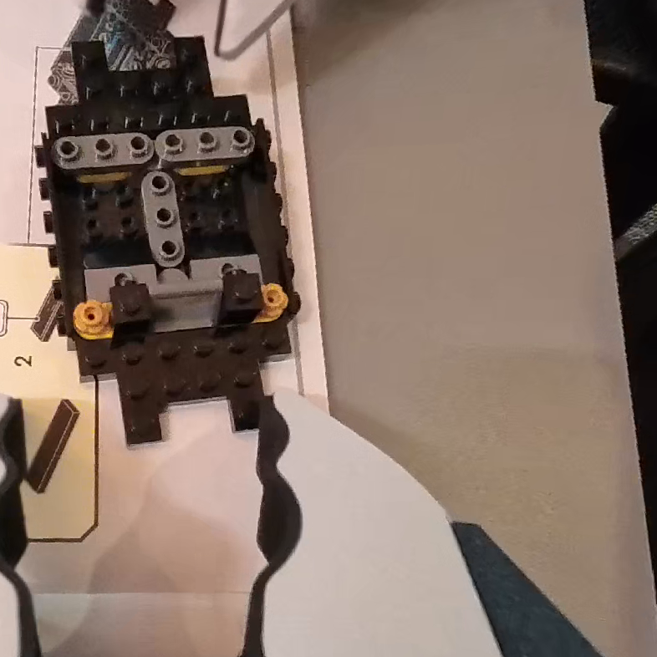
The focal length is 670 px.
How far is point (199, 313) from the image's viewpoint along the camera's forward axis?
15.7 centimetres

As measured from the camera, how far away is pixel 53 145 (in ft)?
0.52

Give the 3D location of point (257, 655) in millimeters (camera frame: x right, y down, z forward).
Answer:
(-8, 36, 69)

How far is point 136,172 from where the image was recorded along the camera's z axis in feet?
0.54

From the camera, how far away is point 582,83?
0.800 ft

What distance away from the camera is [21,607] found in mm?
68

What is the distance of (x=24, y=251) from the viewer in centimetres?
15.6

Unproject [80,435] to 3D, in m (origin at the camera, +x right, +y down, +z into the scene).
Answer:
(-0.055, 0.024, 0.139)

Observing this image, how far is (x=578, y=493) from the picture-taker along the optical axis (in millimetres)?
178

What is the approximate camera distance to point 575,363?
0.641 feet

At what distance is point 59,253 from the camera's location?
149mm
